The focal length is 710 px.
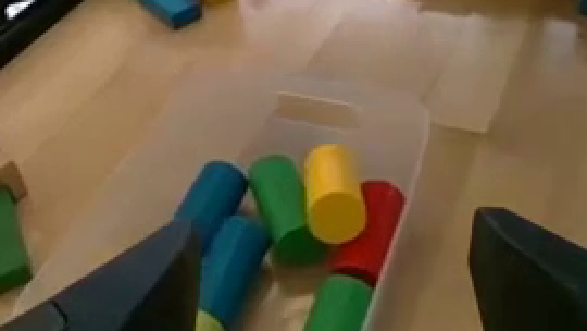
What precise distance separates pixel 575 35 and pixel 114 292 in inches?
20.66

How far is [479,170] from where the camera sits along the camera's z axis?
44.0cm

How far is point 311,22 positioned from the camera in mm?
576

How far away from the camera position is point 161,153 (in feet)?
1.558

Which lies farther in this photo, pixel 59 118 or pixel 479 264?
pixel 59 118

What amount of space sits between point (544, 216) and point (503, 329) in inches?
13.09

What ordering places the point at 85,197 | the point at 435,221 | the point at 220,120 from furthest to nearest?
1. the point at 220,120
2. the point at 85,197
3. the point at 435,221

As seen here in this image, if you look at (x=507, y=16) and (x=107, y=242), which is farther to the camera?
(x=507, y=16)

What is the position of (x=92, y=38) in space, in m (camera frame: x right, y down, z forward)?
(-0.174, -0.110, 0.591)

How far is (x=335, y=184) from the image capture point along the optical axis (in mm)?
367

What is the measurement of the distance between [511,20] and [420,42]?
76mm

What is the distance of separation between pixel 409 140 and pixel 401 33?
0.126 m

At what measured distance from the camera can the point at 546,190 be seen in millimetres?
423

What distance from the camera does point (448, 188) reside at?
0.431m

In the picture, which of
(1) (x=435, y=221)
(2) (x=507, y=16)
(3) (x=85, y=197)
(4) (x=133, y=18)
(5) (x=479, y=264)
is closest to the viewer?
(5) (x=479, y=264)

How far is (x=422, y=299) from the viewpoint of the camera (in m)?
0.375

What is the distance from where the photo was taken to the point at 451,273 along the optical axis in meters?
0.385

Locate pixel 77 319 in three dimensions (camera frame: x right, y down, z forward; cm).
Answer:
(-2.1, 1.5, 6.8)

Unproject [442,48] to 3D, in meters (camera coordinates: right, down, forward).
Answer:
(0.111, -0.088, 0.534)

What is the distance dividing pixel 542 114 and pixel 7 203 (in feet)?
1.145

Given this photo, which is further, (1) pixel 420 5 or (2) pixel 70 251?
(1) pixel 420 5

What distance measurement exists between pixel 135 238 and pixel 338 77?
19.6 cm

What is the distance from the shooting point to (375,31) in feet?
1.836
